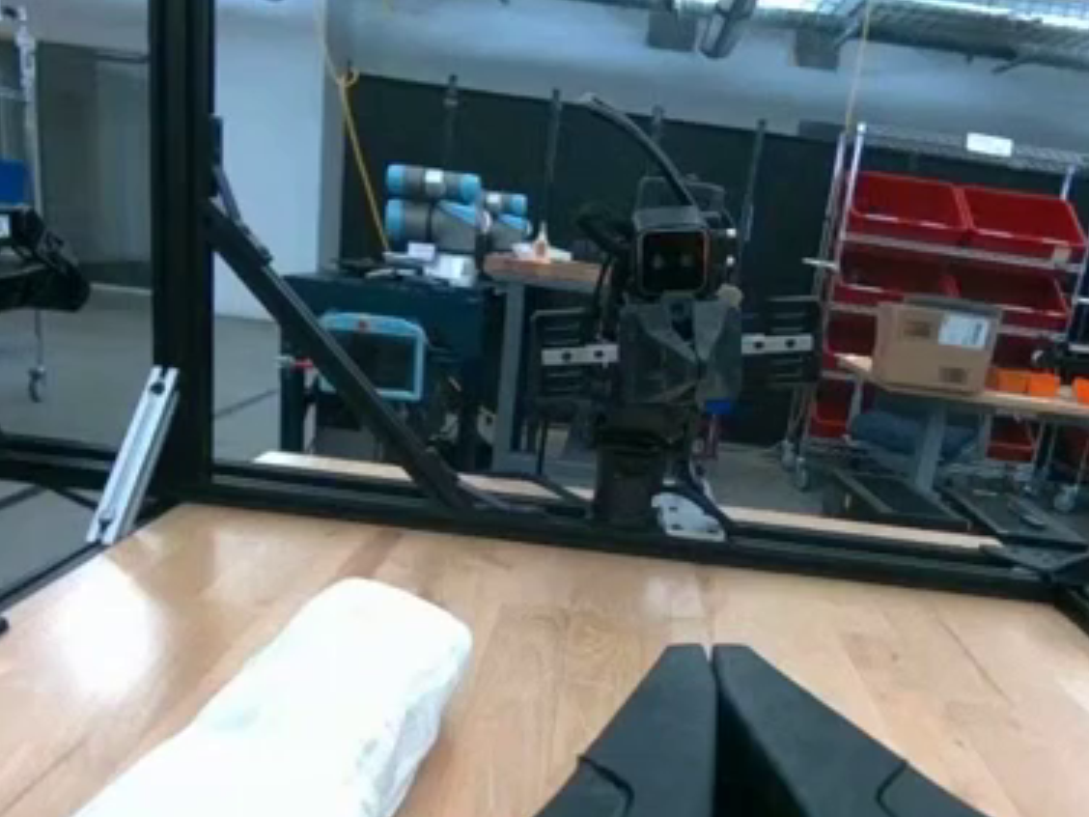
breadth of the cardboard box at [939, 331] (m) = 0.37
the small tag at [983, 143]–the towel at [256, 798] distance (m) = 4.91
